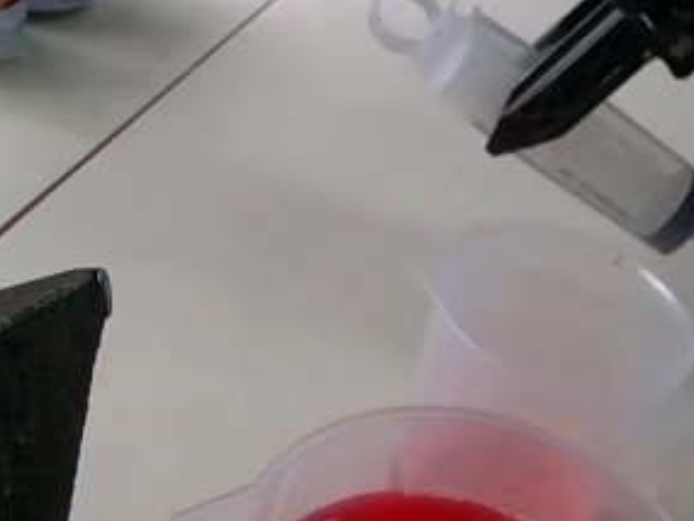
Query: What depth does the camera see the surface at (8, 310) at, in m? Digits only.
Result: 0.081
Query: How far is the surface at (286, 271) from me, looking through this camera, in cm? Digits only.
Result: 38.1
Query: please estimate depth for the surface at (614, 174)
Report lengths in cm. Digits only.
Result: 36.0
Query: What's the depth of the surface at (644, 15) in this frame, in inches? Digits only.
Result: 12.7
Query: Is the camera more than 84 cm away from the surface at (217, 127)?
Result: no
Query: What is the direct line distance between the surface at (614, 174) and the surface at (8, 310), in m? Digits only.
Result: 0.310
